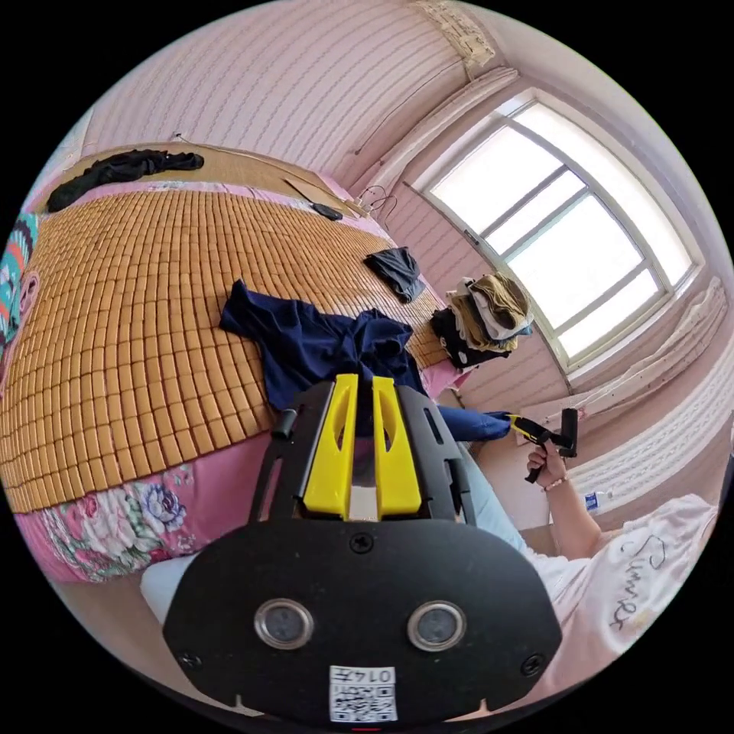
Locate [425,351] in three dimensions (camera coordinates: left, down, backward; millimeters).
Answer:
(-226, -92, -843)

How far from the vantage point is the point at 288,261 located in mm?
614

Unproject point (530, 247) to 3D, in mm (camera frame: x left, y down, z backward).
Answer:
(-1525, -1200, -1478)

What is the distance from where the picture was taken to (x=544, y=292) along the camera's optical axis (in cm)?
153.3

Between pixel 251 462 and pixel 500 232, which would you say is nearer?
pixel 251 462

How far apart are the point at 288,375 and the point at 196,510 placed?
0.299 meters

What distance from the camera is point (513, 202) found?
1.392 metres

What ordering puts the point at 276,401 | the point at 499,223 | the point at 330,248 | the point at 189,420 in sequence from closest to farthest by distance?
the point at 189,420, the point at 276,401, the point at 330,248, the point at 499,223

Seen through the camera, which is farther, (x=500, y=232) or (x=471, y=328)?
(x=500, y=232)

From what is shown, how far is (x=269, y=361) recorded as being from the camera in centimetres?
40.9

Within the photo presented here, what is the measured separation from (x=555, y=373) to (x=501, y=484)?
105.2cm

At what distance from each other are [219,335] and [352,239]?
93.6 centimetres

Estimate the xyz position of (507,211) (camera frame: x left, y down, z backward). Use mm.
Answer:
(-1335, -1571, -1456)

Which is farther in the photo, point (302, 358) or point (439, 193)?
point (439, 193)

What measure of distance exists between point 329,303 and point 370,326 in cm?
14.5

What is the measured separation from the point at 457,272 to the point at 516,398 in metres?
1.305

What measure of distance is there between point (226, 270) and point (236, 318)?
187 millimetres

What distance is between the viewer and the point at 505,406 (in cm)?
182.0

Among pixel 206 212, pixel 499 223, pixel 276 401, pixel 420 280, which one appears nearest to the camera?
pixel 276 401

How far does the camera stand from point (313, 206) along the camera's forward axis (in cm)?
97.9

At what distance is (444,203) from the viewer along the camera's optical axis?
1809 mm

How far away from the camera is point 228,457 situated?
0.284 meters

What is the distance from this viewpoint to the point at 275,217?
0.702 m
